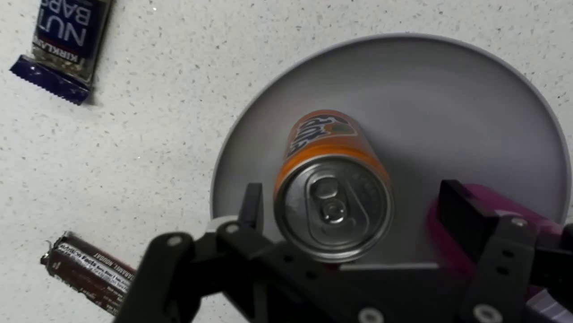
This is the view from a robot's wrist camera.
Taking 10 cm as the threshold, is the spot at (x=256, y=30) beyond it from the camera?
yes

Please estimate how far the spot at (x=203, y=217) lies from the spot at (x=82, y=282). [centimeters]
11.2 cm

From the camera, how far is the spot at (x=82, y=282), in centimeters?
27.0 cm

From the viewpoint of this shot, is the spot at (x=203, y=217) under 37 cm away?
yes

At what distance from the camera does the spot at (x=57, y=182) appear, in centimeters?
26.8 cm

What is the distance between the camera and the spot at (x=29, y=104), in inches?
9.7 in

